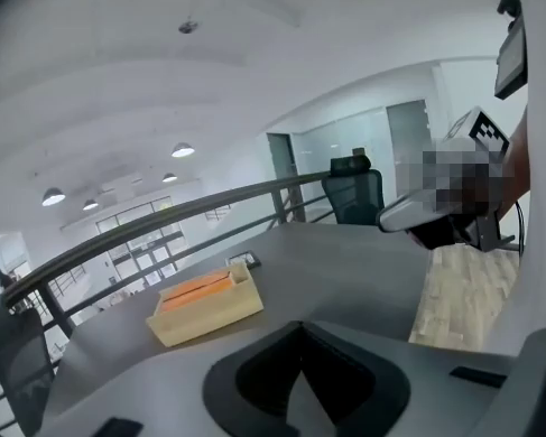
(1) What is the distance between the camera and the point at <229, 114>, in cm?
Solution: 378.9 centimeters.
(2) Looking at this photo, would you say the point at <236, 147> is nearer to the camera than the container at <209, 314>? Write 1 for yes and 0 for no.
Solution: 0
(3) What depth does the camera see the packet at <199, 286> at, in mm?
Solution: Estimated at 324 millimeters.
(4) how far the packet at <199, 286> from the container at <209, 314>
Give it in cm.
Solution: Around 6.2 centimeters.
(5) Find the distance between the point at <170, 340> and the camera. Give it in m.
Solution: 0.264 meters, roughly.
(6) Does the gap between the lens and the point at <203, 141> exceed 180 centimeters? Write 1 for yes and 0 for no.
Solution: 1
